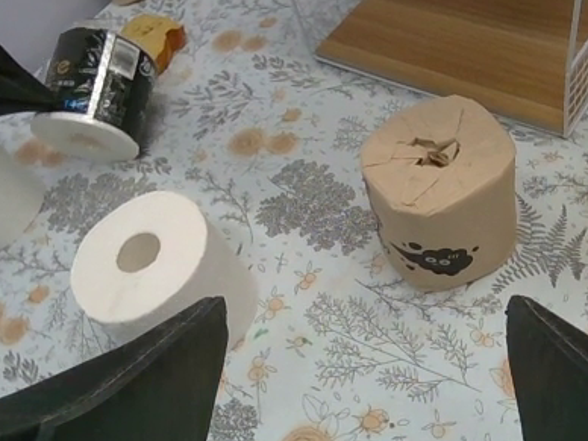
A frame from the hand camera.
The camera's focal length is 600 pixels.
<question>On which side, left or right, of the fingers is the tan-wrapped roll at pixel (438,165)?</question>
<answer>right</answer>
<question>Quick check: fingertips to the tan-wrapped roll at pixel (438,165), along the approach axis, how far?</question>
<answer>~22.2 cm</answer>
